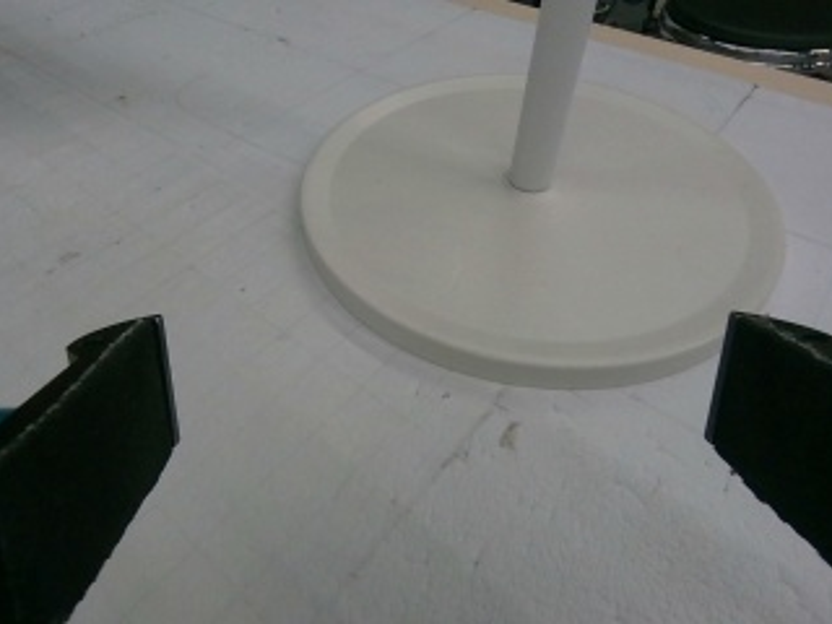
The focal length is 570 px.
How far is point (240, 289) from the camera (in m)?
0.229
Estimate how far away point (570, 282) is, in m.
0.212
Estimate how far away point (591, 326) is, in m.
0.197
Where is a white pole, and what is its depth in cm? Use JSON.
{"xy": [526, 167], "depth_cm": 24.4}
